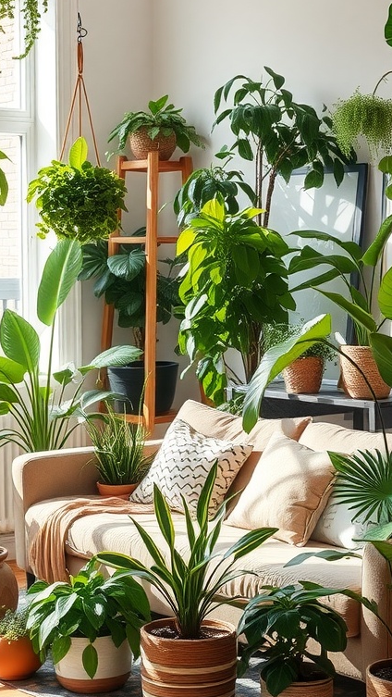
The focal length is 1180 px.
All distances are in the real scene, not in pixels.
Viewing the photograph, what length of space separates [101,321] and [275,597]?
2.93m

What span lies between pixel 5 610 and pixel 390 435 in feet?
5.29

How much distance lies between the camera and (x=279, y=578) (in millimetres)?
3739

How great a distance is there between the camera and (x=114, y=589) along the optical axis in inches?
151

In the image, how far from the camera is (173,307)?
18.2ft

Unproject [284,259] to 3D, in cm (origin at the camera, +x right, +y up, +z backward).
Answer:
(41, 41, -550)

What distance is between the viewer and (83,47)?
6.06 meters

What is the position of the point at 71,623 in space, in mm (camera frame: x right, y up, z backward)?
(-396, -873, -3766)

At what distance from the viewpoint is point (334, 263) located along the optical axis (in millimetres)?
3360

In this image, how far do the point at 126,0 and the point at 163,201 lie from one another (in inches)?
42.4

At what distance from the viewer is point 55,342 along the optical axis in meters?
6.07

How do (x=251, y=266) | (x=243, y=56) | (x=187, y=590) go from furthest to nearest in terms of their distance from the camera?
(x=243, y=56) → (x=251, y=266) → (x=187, y=590)

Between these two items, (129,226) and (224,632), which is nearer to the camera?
(224,632)

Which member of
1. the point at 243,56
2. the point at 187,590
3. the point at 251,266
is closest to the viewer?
the point at 187,590

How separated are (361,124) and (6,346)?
1.77 metres

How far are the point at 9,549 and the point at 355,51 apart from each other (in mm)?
2916

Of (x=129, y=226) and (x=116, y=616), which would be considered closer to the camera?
(x=116, y=616)

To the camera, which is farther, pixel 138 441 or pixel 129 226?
pixel 129 226

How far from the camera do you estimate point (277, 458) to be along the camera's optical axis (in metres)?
4.24

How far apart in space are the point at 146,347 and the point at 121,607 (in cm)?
203

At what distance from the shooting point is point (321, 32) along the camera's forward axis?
17.4ft

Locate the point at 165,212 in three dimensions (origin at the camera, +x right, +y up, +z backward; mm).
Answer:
(-161, 730, -6323)

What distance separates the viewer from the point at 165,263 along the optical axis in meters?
6.27
